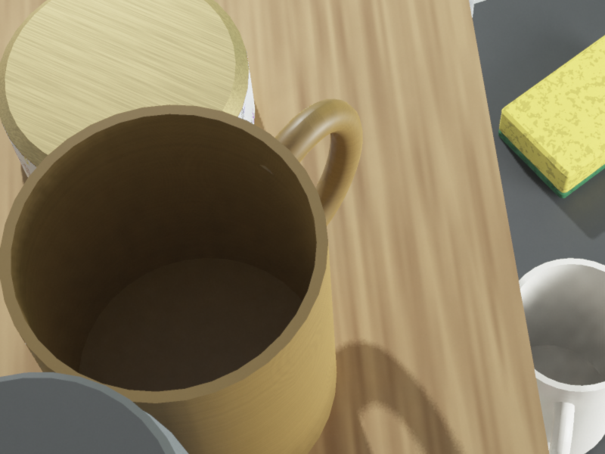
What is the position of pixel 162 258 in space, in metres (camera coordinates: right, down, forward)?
(-0.046, 0.010, 0.452)

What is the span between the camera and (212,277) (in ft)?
1.49

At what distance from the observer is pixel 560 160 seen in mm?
789

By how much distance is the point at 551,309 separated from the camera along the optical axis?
71.8cm

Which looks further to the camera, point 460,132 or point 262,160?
point 460,132

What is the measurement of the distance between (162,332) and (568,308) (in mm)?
327

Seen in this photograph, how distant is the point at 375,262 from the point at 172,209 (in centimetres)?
7.5

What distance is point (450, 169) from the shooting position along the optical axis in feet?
1.55

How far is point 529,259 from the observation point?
795mm

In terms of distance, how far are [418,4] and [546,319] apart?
276 millimetres

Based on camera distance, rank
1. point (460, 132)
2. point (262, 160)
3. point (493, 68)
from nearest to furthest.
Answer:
1. point (262, 160)
2. point (460, 132)
3. point (493, 68)

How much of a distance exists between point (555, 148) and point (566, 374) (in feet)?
0.43

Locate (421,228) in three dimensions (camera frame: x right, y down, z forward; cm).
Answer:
(4.0, 0.1, 46.3)

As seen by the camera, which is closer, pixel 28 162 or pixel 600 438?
pixel 28 162

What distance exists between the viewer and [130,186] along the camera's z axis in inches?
15.92

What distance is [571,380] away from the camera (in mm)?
754

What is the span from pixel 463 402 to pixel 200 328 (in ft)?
0.29

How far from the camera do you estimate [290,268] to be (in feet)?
1.42

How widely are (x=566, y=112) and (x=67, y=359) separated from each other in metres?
0.46

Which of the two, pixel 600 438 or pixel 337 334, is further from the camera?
pixel 600 438

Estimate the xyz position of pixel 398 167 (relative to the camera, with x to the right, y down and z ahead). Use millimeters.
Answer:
(33, -21, 473)

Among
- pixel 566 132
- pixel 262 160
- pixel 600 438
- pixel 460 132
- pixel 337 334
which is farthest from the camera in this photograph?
pixel 566 132

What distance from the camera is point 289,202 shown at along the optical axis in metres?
0.39
